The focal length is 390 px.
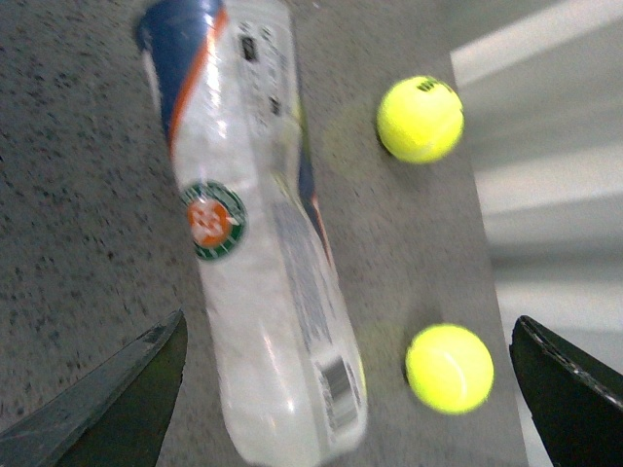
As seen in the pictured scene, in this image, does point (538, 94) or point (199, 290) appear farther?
point (538, 94)

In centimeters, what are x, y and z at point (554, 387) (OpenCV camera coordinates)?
(5.3, 3.3, 8.4)

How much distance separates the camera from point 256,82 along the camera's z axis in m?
0.141

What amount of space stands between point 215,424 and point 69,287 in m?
0.099

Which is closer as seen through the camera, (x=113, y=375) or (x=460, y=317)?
(x=113, y=375)

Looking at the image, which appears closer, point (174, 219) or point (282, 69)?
point (282, 69)

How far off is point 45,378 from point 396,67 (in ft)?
1.149

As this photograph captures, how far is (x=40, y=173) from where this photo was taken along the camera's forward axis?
0.514ft

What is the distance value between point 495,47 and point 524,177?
0.479 ft

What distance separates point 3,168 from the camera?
14.9 centimetres

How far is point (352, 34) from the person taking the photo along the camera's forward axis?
12.48 inches

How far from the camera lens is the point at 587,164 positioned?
15.52 inches

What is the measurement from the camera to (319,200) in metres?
0.271

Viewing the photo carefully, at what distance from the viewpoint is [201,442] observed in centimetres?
19.1

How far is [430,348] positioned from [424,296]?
69mm

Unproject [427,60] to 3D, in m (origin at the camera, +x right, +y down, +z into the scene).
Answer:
(0.122, -0.187, 0.406)

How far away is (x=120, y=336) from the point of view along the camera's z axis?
0.171m
